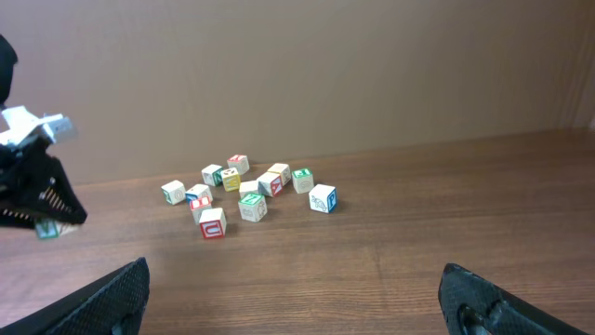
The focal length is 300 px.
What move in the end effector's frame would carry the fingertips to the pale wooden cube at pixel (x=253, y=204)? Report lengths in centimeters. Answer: left: 6.3 centimeters, down: 16.4 centimeters, forward: 31.0 centimeters
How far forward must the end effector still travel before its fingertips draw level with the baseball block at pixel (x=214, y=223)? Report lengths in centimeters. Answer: about 27.9 centimeters
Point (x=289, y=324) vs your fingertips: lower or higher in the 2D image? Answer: lower
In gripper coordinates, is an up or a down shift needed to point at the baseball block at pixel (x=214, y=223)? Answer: down
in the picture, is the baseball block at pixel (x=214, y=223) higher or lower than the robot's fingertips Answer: higher
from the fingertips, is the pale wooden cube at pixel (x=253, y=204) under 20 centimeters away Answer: no
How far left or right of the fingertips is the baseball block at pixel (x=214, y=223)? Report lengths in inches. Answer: left: 4.5 inches
